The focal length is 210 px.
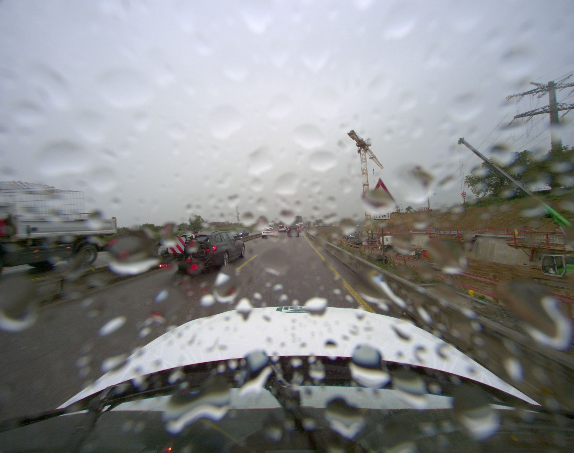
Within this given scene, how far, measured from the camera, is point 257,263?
901 centimetres

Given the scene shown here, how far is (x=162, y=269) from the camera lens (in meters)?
5.85

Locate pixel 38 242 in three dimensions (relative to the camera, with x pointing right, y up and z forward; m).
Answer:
(-9.75, -0.65, 8.28)

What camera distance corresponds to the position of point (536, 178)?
165 ft

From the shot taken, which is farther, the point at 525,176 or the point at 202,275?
the point at 525,176

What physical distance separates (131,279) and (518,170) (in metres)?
81.5

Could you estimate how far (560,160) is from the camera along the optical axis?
44.7 metres

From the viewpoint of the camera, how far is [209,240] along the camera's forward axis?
639 cm

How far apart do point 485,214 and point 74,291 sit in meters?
62.7

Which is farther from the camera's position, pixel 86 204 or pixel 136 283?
pixel 86 204

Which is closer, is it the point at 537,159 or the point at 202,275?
the point at 202,275

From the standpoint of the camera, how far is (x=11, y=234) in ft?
23.8

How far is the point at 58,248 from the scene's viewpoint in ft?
28.7

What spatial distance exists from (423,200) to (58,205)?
46.0ft

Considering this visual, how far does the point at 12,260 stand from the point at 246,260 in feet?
25.6

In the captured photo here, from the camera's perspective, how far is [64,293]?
529 cm

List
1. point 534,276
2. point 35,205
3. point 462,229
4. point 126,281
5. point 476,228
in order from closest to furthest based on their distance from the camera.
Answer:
point 126,281 → point 35,205 → point 534,276 → point 476,228 → point 462,229

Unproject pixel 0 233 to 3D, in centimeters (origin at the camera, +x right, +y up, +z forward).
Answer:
(-949, -27, 701)

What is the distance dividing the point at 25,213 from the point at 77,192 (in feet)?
6.87

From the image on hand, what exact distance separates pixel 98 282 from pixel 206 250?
113 inches

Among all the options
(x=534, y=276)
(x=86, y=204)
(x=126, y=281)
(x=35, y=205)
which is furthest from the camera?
(x=534, y=276)

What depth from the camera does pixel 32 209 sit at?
27.1 feet

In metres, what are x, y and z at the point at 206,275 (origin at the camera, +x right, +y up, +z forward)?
(-2.52, -1.47, 6.40)
